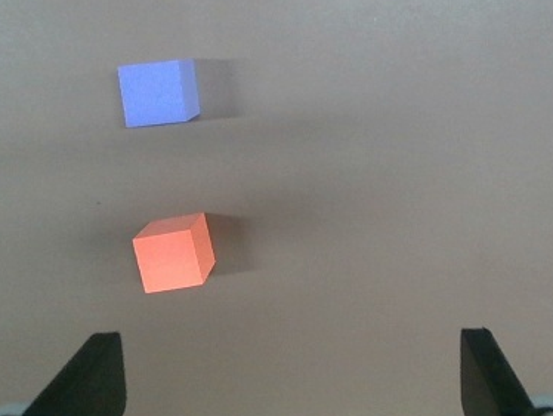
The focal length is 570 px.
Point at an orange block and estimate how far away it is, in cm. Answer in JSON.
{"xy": [173, 246], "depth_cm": 58.0}
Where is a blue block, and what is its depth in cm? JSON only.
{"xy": [157, 91], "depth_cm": 54.9}
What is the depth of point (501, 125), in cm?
61.3
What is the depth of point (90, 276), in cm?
65.4
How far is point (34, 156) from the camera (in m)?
0.630
